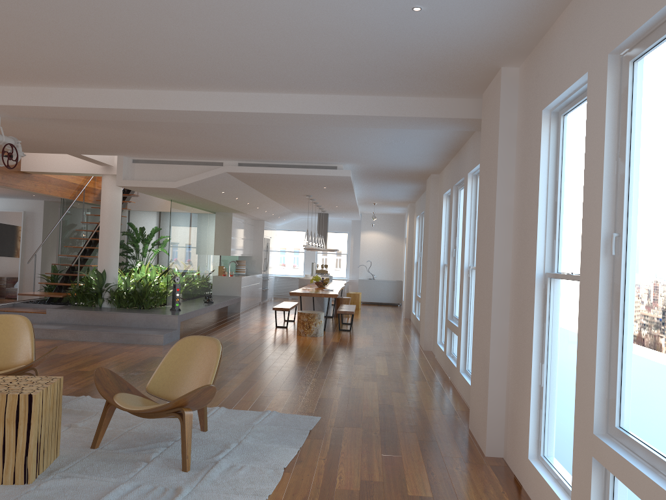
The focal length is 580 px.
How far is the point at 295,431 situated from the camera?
448cm

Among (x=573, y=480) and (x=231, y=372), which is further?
(x=231, y=372)

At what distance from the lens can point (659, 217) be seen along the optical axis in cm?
219

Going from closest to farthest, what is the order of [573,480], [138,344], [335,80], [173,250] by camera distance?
[573,480] < [335,80] < [138,344] < [173,250]

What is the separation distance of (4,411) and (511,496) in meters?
2.99

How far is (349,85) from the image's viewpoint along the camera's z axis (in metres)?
4.77

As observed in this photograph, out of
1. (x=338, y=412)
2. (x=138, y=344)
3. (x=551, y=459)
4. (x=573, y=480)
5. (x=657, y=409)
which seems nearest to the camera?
(x=657, y=409)

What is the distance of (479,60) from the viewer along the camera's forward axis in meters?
4.05

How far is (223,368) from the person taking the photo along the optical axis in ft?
22.3

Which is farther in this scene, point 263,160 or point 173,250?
point 173,250

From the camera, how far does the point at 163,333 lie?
27.7 feet

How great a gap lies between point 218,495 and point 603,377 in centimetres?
213

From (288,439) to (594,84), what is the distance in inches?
123

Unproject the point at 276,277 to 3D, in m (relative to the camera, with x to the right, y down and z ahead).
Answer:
(-1.78, 0.85, 18.25)

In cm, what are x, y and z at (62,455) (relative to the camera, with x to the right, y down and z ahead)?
(-177, 134, 378)

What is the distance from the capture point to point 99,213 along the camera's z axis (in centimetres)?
1277

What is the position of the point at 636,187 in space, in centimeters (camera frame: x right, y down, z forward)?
(126, -26, 240)

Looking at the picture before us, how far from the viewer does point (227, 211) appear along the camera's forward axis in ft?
41.7

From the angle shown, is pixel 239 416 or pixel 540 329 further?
pixel 239 416

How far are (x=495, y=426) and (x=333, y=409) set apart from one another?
161 centimetres

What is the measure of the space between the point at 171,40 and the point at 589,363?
3.24 m

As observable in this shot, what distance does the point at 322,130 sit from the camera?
20.0ft

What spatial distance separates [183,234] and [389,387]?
6.21 m
